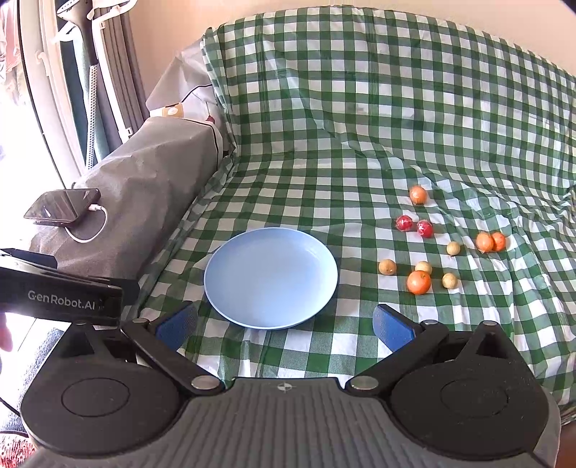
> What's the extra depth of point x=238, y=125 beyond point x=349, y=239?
19.8cm
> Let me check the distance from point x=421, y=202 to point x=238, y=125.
50.3cm
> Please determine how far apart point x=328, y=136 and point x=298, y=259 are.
37.6cm
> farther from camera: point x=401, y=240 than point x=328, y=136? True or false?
False
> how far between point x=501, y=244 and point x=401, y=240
22.1cm
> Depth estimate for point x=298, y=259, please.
43.4cm
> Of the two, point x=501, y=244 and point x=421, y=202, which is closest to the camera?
Point x=501, y=244
